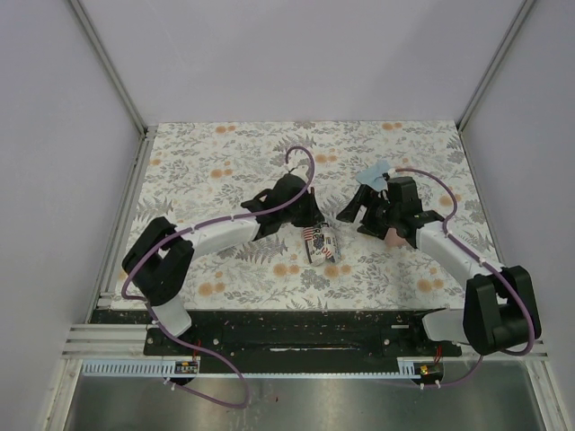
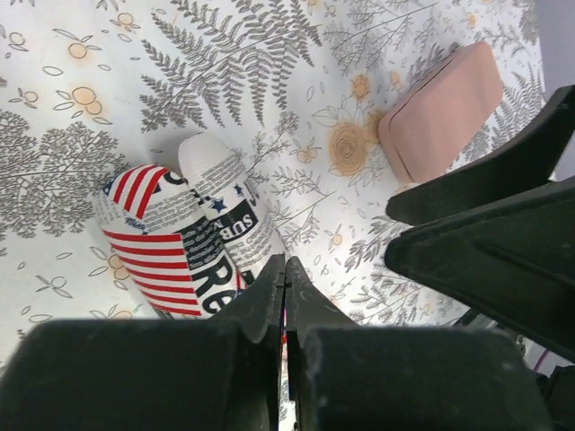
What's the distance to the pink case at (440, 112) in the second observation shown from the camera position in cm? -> 31.5 cm
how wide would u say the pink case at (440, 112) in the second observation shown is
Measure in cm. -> 7.7 cm
